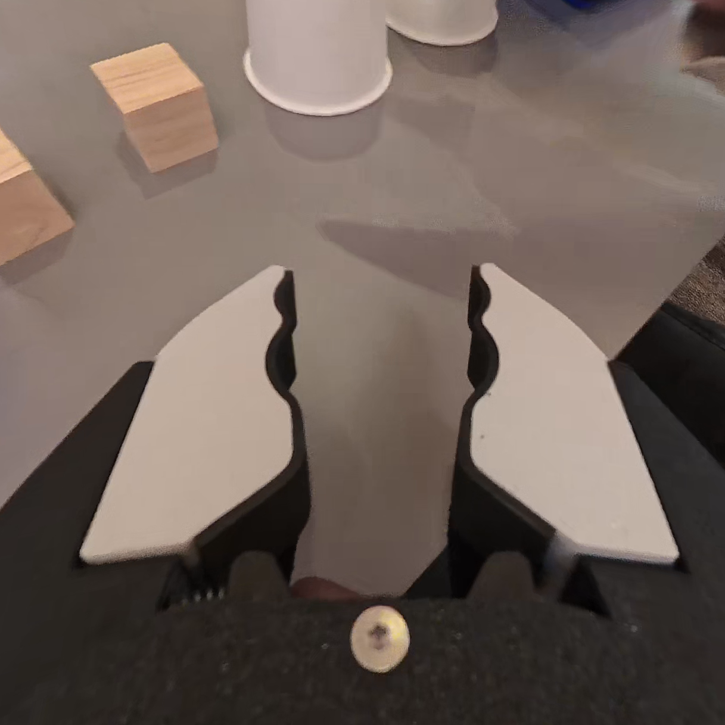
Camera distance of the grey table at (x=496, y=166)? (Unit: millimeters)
262
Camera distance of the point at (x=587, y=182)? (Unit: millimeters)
261
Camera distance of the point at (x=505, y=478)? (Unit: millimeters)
71
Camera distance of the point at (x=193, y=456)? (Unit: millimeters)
76
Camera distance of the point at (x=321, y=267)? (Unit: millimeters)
230
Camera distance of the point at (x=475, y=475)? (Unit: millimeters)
72
